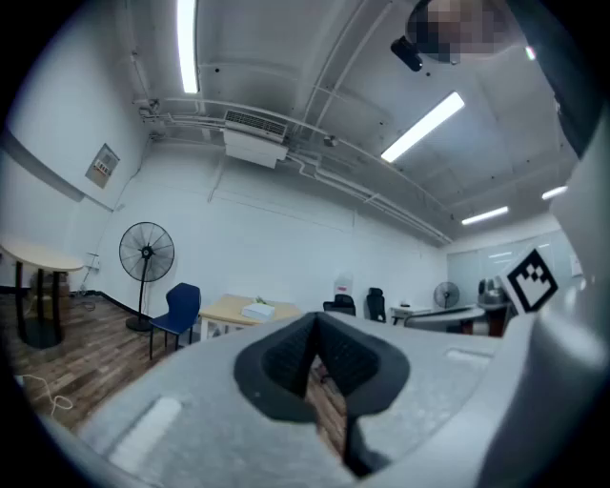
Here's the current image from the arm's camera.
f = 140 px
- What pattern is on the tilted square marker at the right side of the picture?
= It has a black square with a blocky white pattern inside, surrounded by a white border.
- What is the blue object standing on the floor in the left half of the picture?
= A chair
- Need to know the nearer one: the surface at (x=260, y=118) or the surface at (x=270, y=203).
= surface at (x=260, y=118)
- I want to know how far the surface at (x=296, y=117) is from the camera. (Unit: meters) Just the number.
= 1.75
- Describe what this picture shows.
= A fisheye view past a gripper with dark fingers shows a white-walled room with tables, chairs, fans, a wood-look floor and long ceiling lights.
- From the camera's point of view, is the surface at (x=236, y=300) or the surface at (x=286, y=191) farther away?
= surface at (x=286, y=191)
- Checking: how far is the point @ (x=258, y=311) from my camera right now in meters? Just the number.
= 1.14
